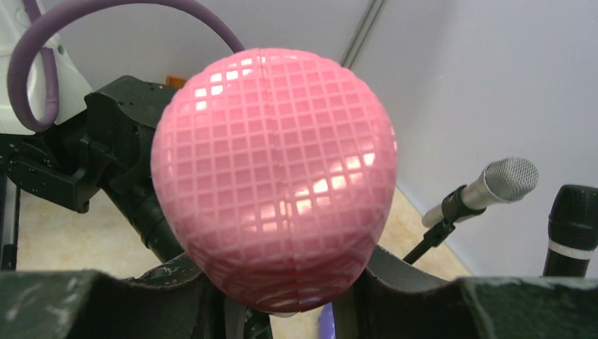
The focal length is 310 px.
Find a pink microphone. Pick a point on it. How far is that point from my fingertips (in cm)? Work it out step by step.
Where the fingertips would meet: at (290, 213), depth: about 14.9 cm
Pink microphone: at (275, 148), depth: about 5.9 cm
Ahead = object depth - fingertip depth = 5.9 - 14.9 = -9.0 cm
Right of the fingertips: about -0.1 cm
Down from the fingertips: about -2.5 cm
Straight-line distance = sqrt(ahead^2 + right^2 + down^2) = sqrt((-9.0)^2 + (-0.1)^2 + (-2.5)^2) = 9.3 cm
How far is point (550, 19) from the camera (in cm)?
51.9
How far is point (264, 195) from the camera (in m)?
0.056
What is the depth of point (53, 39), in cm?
21.5
